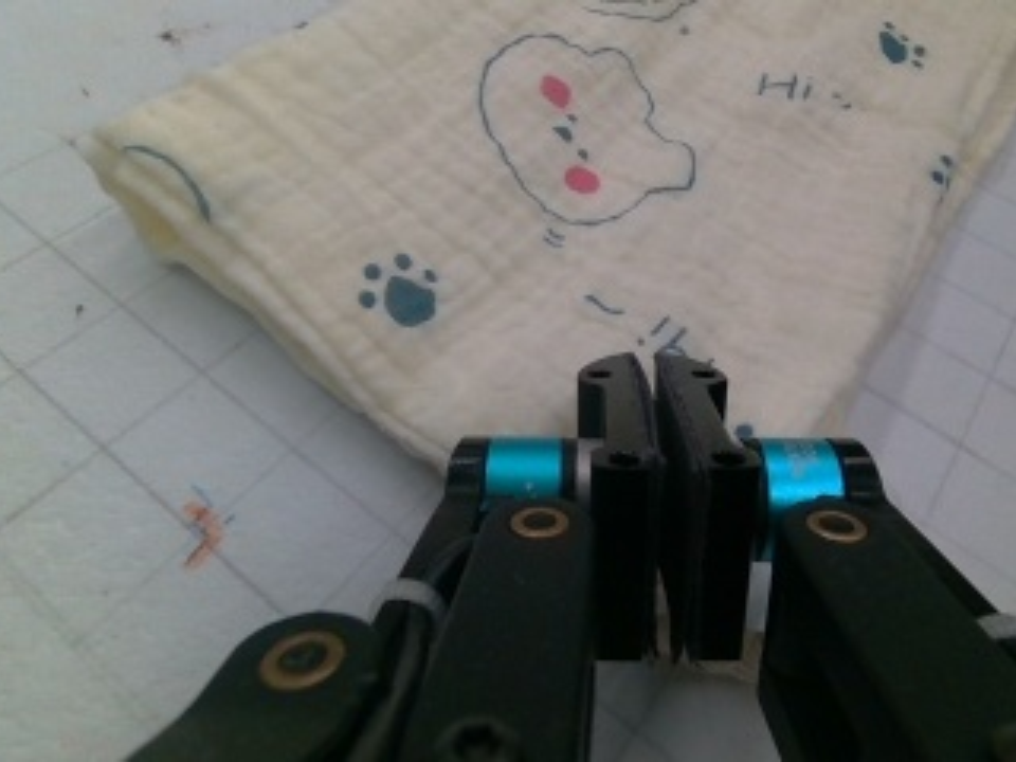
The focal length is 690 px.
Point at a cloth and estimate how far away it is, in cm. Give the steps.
Position in the image: (496, 188)
Edge pixels: (141, 233), (941, 233)
Apparent span = 941 - 141 = 800 px
Actual span ≈ 17.5 cm
Distance from the camera = focal length * actual span / apparent span = 690 * 17.5 / 800 = 15.1 cm
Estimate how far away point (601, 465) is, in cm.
7.6
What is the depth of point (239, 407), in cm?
12.2
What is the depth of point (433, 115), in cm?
15.1
